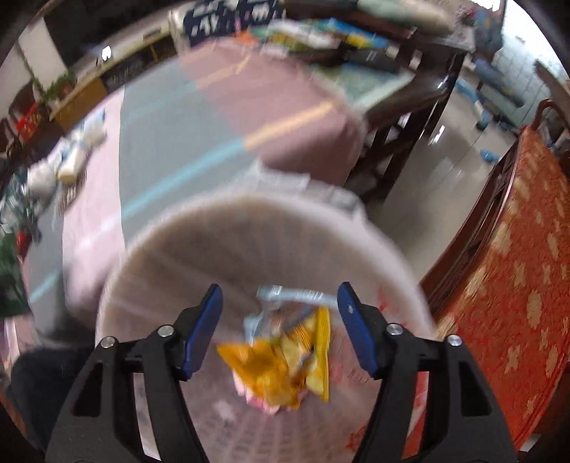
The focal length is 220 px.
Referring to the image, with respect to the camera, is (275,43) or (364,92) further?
(275,43)

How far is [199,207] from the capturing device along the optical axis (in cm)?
17.4

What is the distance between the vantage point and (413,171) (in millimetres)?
746

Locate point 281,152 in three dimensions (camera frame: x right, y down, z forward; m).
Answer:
(-0.001, -0.077, 0.206)

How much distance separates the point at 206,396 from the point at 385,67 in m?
0.58

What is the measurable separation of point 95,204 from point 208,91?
231 mm

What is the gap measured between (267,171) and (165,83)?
0.34 metres

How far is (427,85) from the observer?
275mm

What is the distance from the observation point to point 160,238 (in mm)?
172

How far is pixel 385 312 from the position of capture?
15.8 centimetres

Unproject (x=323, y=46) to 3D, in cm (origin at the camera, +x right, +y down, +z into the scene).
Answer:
(6.9, -30.8, 26.4)

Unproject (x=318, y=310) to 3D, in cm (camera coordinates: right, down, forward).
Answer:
(4.2, 9.2, 23.9)

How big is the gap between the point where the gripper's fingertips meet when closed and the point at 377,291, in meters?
0.08

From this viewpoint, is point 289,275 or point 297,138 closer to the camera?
point 297,138

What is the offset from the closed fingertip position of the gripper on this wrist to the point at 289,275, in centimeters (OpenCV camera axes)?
(0.8, 1.4, 12.0)

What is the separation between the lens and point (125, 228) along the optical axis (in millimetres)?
183

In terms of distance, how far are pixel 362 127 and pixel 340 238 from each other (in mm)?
157

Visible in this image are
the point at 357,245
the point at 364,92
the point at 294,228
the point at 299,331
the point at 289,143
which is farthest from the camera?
the point at 364,92

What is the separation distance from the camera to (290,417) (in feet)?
0.68

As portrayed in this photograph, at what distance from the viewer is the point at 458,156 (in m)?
0.78

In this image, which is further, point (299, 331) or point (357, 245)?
point (299, 331)

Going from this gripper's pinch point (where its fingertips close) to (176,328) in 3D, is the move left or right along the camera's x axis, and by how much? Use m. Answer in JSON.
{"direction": "left", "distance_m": 0.042}

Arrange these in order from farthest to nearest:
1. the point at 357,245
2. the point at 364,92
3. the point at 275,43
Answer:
the point at 275,43 → the point at 364,92 → the point at 357,245

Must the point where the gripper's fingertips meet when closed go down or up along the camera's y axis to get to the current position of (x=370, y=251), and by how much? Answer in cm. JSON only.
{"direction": "up", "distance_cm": 2.2}

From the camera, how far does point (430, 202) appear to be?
685 millimetres

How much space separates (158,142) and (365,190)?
2.008 feet

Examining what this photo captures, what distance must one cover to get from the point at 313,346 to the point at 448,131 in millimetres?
1286
